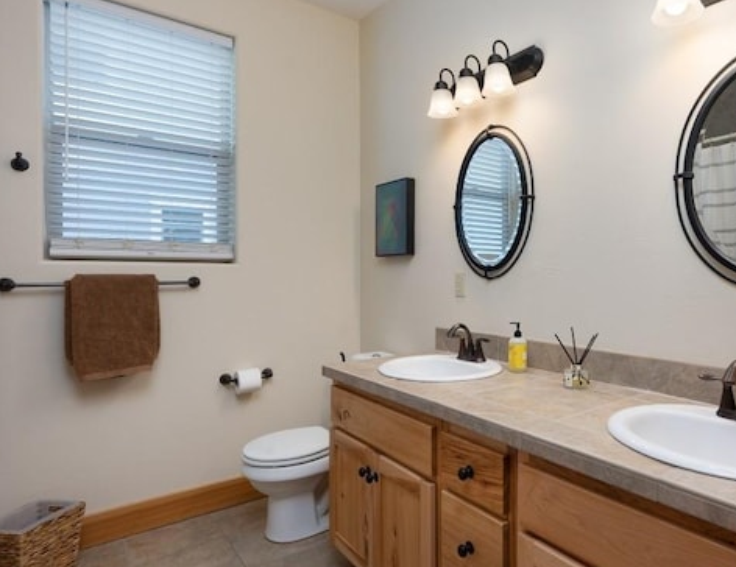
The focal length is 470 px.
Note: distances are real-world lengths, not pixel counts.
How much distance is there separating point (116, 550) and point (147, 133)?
6.16ft

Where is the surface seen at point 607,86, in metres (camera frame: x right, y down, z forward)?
(0.80, -0.66, 1.50)

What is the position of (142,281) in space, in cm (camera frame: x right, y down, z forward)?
(-102, -2, 218)

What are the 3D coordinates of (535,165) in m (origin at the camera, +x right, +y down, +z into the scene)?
(0.65, -0.46, 1.77)

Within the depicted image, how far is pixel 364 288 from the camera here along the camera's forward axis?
2.84 metres

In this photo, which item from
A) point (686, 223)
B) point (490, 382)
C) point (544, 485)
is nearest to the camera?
point (544, 485)

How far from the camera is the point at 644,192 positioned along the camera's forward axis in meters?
1.43

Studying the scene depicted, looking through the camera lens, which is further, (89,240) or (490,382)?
(89,240)

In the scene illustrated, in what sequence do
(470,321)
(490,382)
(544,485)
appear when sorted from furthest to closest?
(470,321) > (490,382) > (544,485)

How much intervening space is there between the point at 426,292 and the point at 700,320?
48.1 inches

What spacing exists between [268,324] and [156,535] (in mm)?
1070

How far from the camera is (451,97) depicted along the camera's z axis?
2.02 m

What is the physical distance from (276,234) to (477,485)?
1.75 m

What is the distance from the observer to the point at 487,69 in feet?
5.93

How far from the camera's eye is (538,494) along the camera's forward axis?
3.63 ft

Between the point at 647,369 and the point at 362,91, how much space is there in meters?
2.19

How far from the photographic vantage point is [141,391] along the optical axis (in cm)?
228

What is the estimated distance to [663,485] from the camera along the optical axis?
0.83 m

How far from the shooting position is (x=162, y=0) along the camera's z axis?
7.32ft

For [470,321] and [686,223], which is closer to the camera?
[686,223]

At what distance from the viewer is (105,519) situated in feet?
7.21

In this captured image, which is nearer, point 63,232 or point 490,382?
point 490,382

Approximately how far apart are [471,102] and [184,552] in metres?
2.28
